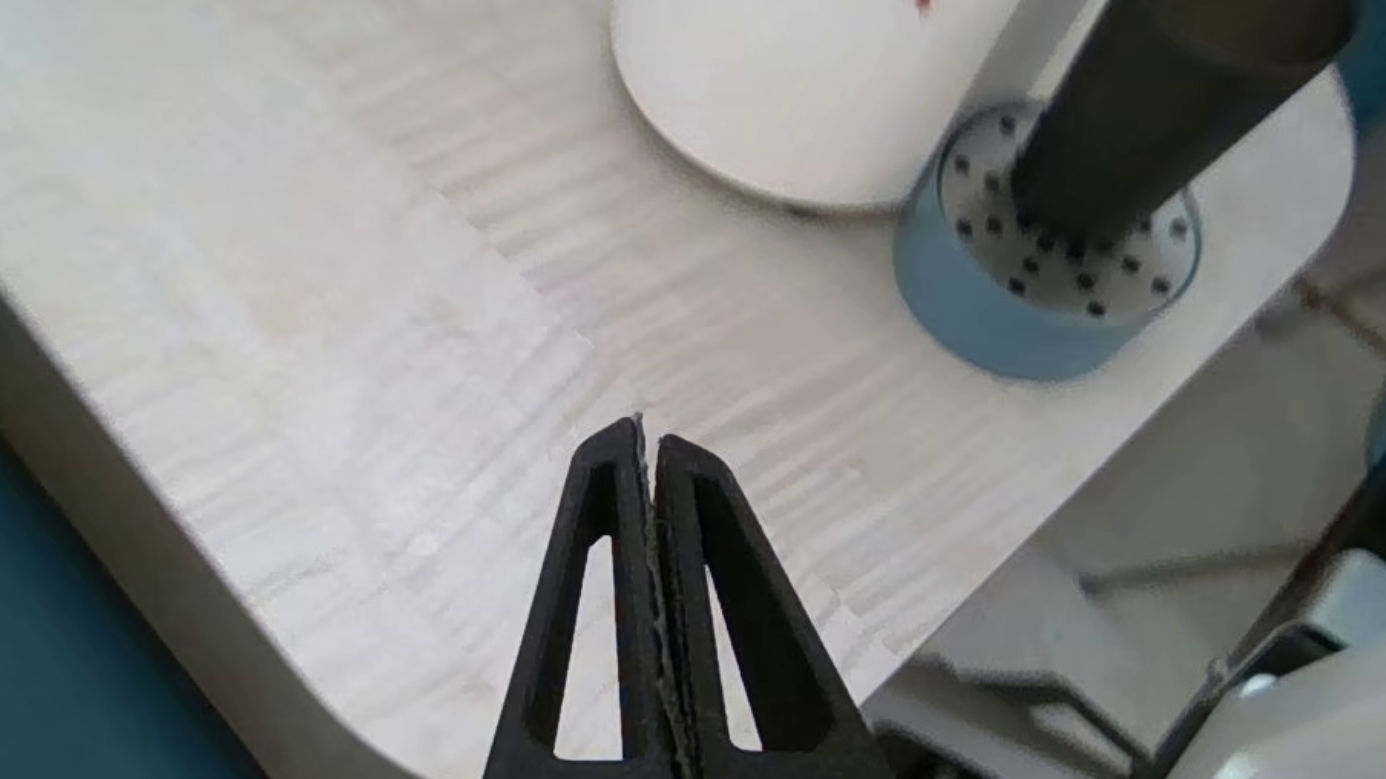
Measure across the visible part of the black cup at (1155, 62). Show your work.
Physical span ≈ 6.6 cm
Edge pixels: (1108, 7), (1227, 147)
Span in pixels = √((1227 - 1108)² + (147 - 7)²) = 184 px
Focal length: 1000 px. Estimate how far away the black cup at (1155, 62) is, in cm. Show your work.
Depth = focal length × physical span / span in pixels = 1000 × 6.6 / 184 = 35.9 cm
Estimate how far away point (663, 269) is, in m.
0.472
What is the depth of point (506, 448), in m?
0.430
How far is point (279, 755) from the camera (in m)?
1.024
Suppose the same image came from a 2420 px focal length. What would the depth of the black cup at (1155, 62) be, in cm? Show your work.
Depth = focal length × physical span / span in pixels = 2420 × 6.6 / 184 = 86.8 cm
